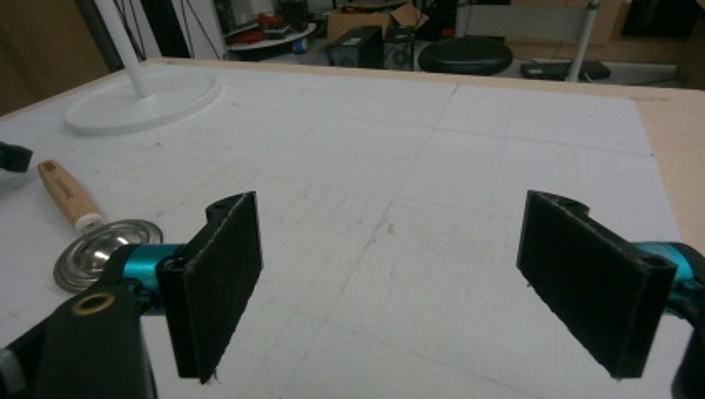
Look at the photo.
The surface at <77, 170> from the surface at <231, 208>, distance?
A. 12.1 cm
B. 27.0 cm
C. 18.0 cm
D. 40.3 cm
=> D
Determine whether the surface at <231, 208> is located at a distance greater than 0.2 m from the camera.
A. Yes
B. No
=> B
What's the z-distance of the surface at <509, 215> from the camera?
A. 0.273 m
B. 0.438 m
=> A
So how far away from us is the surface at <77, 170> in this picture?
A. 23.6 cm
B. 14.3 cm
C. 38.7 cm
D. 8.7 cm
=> C
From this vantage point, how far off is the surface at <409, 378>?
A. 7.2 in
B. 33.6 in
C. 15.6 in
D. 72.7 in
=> A
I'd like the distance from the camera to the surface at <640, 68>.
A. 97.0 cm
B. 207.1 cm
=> B
